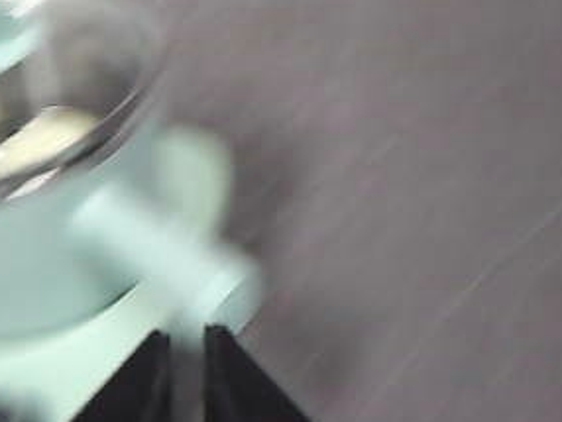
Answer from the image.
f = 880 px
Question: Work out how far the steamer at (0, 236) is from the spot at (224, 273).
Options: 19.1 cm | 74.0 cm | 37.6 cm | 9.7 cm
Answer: 9.7 cm

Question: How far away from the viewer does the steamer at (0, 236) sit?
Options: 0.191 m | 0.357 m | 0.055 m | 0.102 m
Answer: 0.357 m

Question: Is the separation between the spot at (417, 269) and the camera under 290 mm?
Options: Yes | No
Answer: No

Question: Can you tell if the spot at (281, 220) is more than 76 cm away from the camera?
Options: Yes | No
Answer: No

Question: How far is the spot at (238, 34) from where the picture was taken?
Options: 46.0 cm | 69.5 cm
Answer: 69.5 cm

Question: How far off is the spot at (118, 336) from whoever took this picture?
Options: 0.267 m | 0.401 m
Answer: 0.401 m

